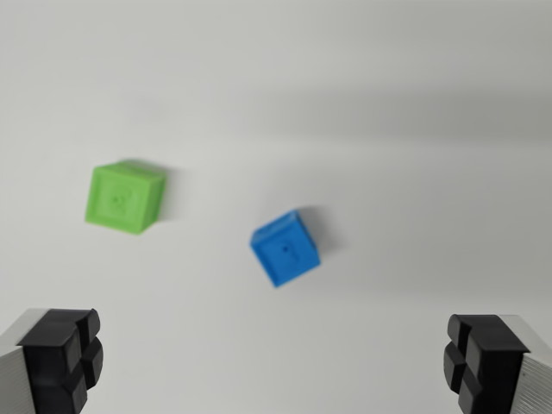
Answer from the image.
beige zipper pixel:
Not found
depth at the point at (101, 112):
45.8 centimetres
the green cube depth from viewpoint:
42.5 centimetres
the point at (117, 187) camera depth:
42.3 centimetres
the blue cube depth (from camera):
42.8 centimetres
